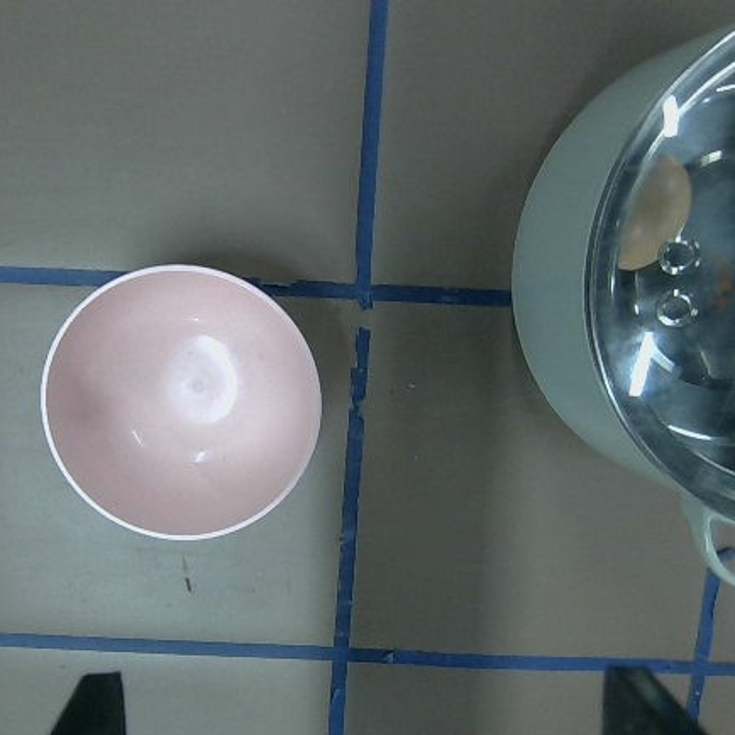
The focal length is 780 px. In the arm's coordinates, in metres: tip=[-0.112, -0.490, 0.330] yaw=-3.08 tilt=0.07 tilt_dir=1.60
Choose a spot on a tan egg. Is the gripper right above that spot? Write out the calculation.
Tan egg: pixel (659, 210)
Going straight down, the gripper lands at: (322, 429)
Offset right in the image: about 0.171 m
Offset up in the image: about 0.113 m
Image right, in the arm's axes = (cos(yaw), sin(yaw)) = (cos(-3.08), sin(-3.08)) = (-0.998, -0.062)
Image up, in the arm's axes = (-sin(yaw), cos(yaw)) = (0.062, -0.998)
Move = offset right * image right + offset up * image up = 0.171 * (-0.998, -0.062) + 0.113 * (0.062, -0.998) = (-0.164, -0.123) m
Target = tip + move = (-0.112, -0.490) + (-0.164, -0.123) = (-0.276, -0.613) m
Length of the move = sqrt((-0.164)^2 + (-0.123)^2) = 0.205 m
Lined up (within 0.02 m)? 0.205 >= 0.02, so no
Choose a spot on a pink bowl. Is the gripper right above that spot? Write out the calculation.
Pink bowl: pixel (182, 398)
Going straight down, the gripper lands at: (322, 429)
Offset right in the image: about -0.084 m
Offset up in the image: about 0.006 m
Image right, in the arm's axes = (cos(yaw), sin(yaw)) = (cos(-3.08), sin(-3.08)) = (-0.998, -0.062)
Image up, in the arm's axes = (-sin(yaw), cos(yaw)) = (0.062, -0.998)
Move = offset right * image right + offset up * image up = -0.084 * (-0.998, -0.062) + 0.006 * (0.062, -0.998) = (0.084, -0.001) m
Target = tip + move = (-0.112, -0.490) + (0.084, -0.001) = (-0.028, -0.491) m
Length of the move = sqrt(0.084^2 + (-0.001)^2) = 0.084 m
Lined up (within 0.02 m)? 0.084 >= 0.02, so no
